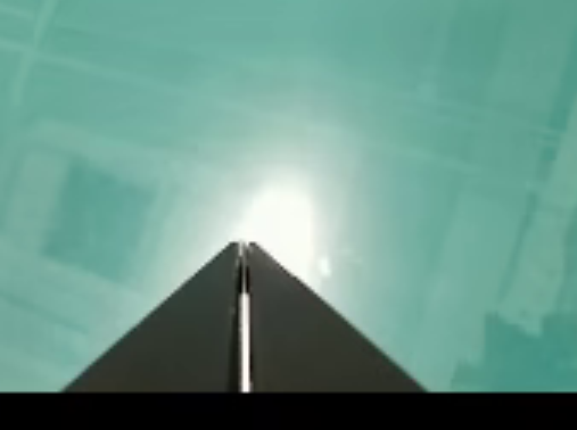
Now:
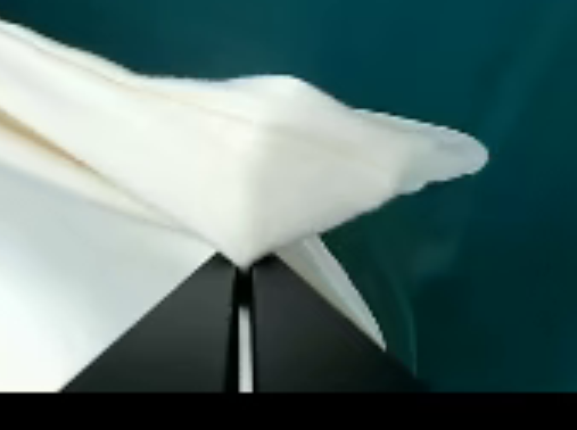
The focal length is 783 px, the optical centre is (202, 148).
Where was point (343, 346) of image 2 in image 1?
on the gripper
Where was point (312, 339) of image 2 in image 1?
on the gripper
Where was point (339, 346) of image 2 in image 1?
on the gripper
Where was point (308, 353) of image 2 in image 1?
on the gripper
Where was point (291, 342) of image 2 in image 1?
on the gripper
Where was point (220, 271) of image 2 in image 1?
on the gripper
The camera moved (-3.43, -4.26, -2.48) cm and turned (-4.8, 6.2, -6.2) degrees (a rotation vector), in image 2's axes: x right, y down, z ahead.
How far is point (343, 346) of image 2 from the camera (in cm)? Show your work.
Match in image 1: it moves with the camera, so can't triangulate
Estimated depth ≈ 11.5 cm
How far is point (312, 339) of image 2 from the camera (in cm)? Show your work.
Match in image 1: it moves with the camera, so can't triangulate
Estimated depth ≈ 11.8 cm
